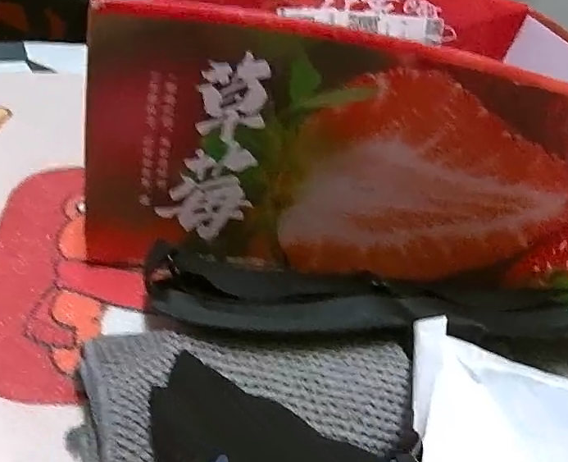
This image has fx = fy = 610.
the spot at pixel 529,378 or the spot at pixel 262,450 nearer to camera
The spot at pixel 262,450.
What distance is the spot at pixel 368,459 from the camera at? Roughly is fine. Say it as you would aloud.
Twenty centimetres.
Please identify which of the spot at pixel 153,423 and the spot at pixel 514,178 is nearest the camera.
The spot at pixel 153,423.
